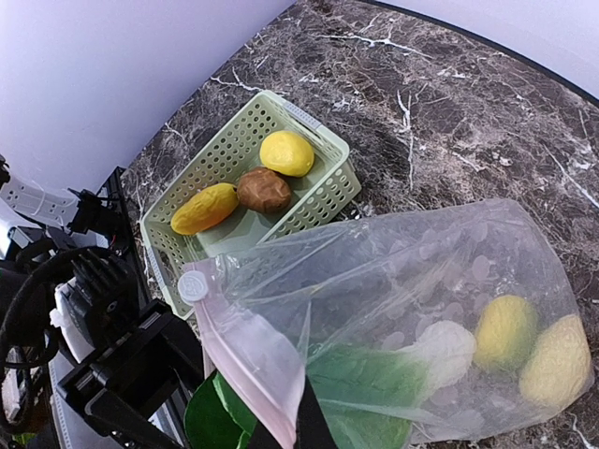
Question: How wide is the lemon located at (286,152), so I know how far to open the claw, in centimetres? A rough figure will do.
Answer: 8 centimetres

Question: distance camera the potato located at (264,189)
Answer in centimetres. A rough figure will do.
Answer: 41 centimetres

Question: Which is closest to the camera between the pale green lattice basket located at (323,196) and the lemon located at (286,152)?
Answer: the pale green lattice basket

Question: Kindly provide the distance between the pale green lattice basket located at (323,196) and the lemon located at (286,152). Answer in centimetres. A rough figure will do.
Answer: 10 centimetres

